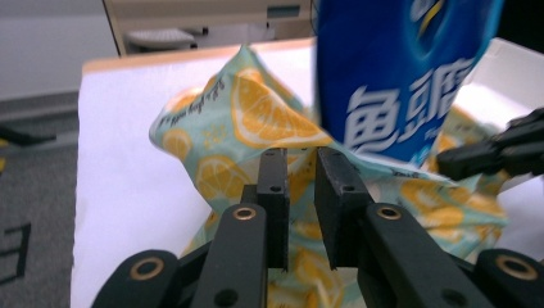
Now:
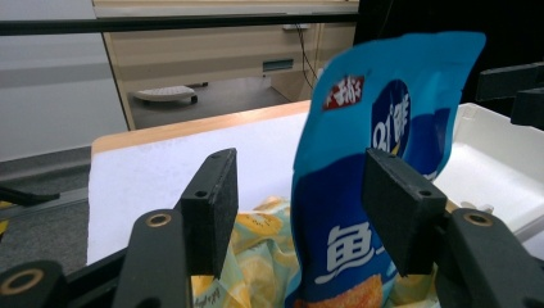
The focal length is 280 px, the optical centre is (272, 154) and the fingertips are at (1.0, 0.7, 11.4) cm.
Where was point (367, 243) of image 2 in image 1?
[392, 122]
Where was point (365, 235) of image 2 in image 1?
[391, 109]
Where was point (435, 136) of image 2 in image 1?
[477, 14]
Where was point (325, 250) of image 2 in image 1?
[344, 118]
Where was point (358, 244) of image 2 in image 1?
[382, 120]
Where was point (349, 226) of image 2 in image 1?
[376, 91]
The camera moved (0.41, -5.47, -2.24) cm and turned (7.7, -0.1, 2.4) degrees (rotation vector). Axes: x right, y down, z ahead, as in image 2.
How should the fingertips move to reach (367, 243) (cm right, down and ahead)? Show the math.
Match in image 1: (392, 122)
Lens distortion: small
With the camera's turn undone = (392, 122) rotated by (-7.7, 0.1, -2.4) degrees = (391, 155)
Parallax in y = 155 - 243 = -88 px
Pixels from centre = 155 - 154 = 1 px
Depth = (focal length * move down - pixels from centre * move ahead) / parallax = (280 * (-5.47) - 1 * (-2.24)) / (-88) = (-1531.6 - (-2.24)) / (-88) = -1529.36 / (-88) = 17.4 cm
Right of the camera = (x - centre x) * depth / focal length = (367 - 272) * 17.4 / 280 = 5.9 cm
Down from the camera = (y - centre y) * depth / focal length = (243 - 154) * 17.4 / 280 = 5.5 cm
Offset = (right, down, depth) - fingertips = (5.9, 5.5, 17.4) - (1.0, 0.7, 11.4) = (4.9, 4.8, 6.0) cm
Between the fingers? no
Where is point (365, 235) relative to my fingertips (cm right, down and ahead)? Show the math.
Match in image 1: (391, 109)
Lens distortion: small
With the camera's turn undone = (391, 109) rotated by (-7.7, 0.1, -2.4) degrees = (389, 142)
Parallax in y = 142 - 235 = -93 px
Pixels from centre = 142 - 154 = -12 px
Depth = (focal length * move down - pixels from centre * move ahead) / parallax = (280 * (-5.47) - (-12) * (-2.24)) / (-93) = (-1531.6 - 26.88) / (-93) = -1558.48 / (-93) = 16.8 cm
Right of the camera = (x - centre x) * depth / focal length = (365 - 272) * 16.8 / 280 = 5.6 cm
Down from the camera = (y - centre y) * depth / focal length = (235 - 154) * 16.8 / 280 = 4.9 cm
Offset = (right, down, depth) - fingertips = (5.6, 4.9, 16.8) - (1.0, 0.7, 11.4) = (4.6, 4.2, 5.4) cm
Between the fingers? no
